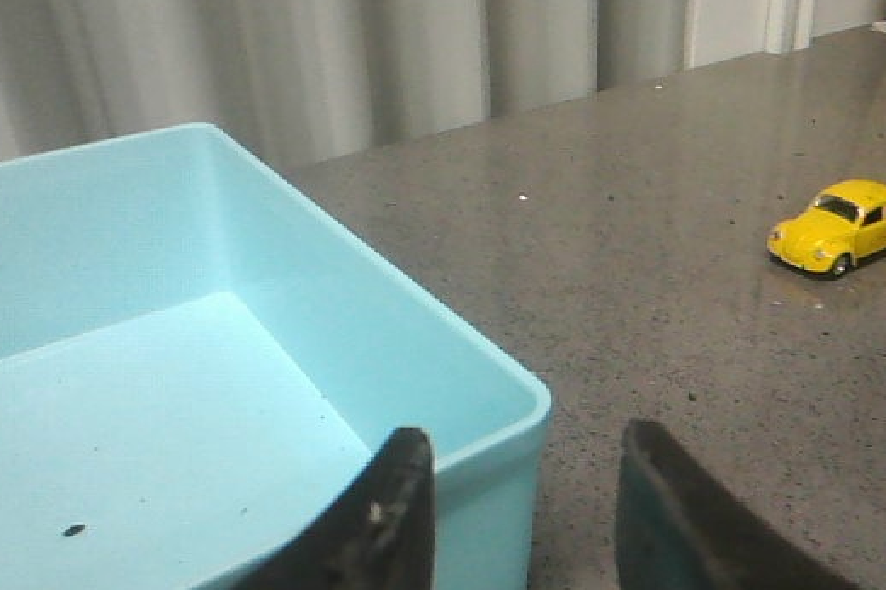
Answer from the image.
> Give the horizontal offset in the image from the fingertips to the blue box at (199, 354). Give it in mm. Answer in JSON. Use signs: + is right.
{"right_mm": -160}
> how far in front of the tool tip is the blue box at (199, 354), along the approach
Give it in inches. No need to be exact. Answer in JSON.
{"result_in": 12}
